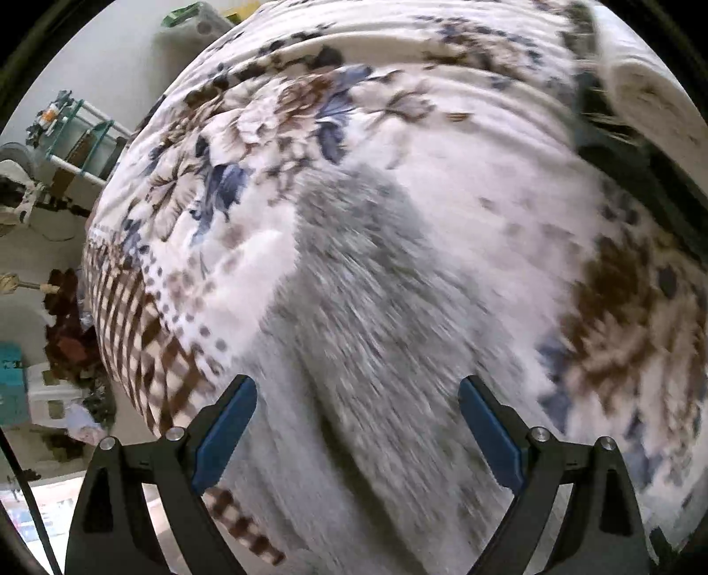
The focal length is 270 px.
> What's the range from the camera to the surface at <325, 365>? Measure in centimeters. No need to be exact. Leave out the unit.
22
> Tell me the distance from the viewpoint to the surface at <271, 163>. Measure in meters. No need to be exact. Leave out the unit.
0.27
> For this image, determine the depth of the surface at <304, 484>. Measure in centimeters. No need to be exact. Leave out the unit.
19
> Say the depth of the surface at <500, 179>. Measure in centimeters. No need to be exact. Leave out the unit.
23
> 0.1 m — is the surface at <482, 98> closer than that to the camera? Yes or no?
no
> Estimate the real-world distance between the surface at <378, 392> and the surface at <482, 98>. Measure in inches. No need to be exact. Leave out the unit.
14
